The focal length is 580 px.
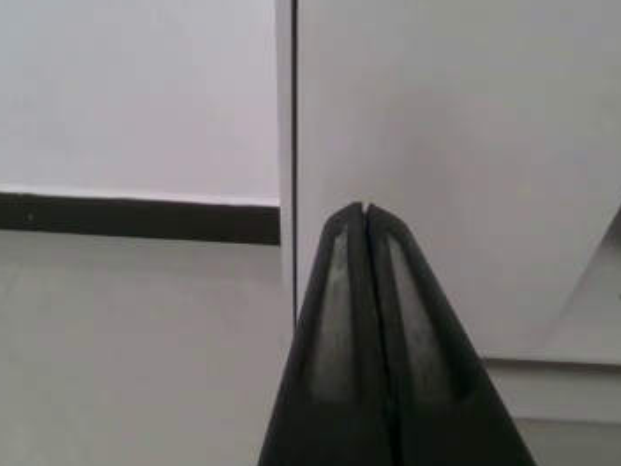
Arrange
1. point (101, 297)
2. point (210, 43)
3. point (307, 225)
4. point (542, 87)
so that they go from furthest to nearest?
point (101, 297) > point (210, 43) > point (307, 225) > point (542, 87)

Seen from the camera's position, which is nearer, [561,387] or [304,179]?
[304,179]

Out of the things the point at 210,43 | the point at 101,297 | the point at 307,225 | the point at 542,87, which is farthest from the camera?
the point at 101,297

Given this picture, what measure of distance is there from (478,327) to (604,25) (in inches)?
11.08

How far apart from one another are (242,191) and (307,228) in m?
0.335

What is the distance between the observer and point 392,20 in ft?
1.039

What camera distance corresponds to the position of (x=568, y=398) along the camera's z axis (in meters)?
0.654

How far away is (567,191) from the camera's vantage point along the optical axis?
15.69 inches

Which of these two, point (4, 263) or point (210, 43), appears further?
point (4, 263)

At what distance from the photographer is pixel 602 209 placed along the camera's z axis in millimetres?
409

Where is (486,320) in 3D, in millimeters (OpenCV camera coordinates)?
(156, 78, 506)

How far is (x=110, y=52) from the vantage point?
2.069 feet

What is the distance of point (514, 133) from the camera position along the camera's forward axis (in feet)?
1.201

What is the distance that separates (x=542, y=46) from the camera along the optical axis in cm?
32.5

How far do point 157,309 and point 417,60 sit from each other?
0.513 meters

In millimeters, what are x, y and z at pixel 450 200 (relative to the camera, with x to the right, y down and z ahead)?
(100, -23, 409)

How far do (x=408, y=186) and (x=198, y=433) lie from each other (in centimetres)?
39.4

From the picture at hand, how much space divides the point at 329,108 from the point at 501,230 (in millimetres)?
167

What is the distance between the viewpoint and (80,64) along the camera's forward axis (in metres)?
0.643

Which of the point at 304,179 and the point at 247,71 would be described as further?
the point at 247,71

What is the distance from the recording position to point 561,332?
0.562m

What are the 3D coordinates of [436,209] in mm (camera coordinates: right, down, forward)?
(91, -17, 414)

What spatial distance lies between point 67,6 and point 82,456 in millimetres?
477
